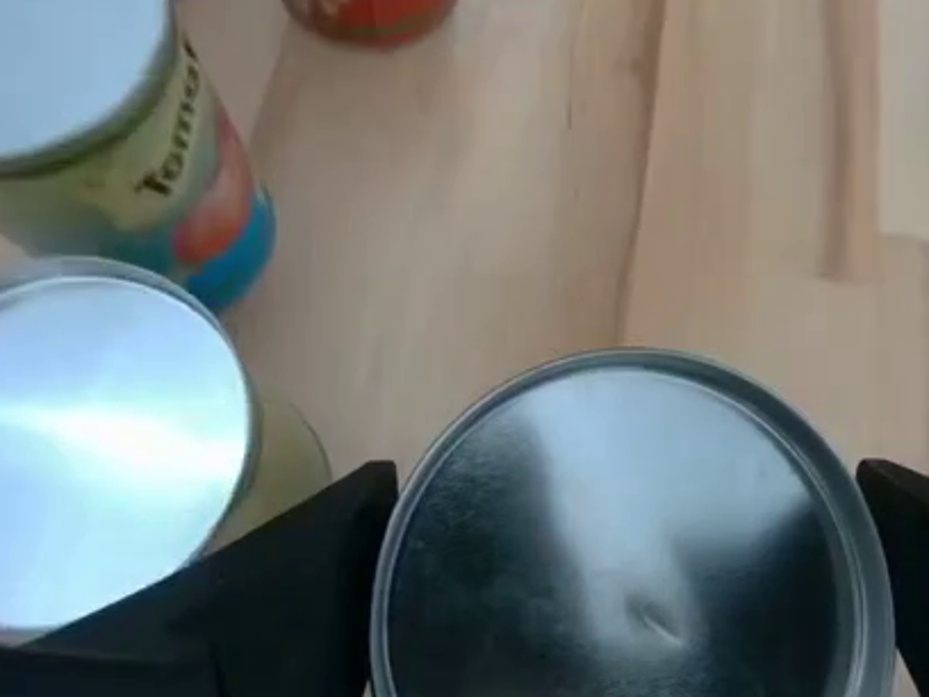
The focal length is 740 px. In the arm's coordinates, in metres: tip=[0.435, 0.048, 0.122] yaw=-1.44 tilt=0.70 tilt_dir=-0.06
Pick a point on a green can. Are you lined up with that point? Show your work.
Green can: at (627, 561)
Spot straight below the gripper: (636, 487)
Error right in the image ≈ -0.005 m
Error up in the image ≈ -0.012 m
Image right, in the arm's axes = (cos(yaw), sin(yaw)) = (cos(-1.44), sin(-1.44)) = (0.130, -0.991)
Image up, in the arm's axes = (-sin(yaw), cos(yaw)) = (0.991, 0.130)
Move = error right * image right + error up * image up = -0.005 * (0.130, -0.991) + (-0.012) * (0.991, 0.130) = (-0.013, 0.003) m
New position = tip + move = (0.435, 0.048) + (-0.013, 0.003) = (0.422, 0.051) m
Distance to move = sqrt((-0.013)^2 + 0.003^2) = 0.013 m
Lined up (within 0.02 m)? 0.013 < 0.02, so yes
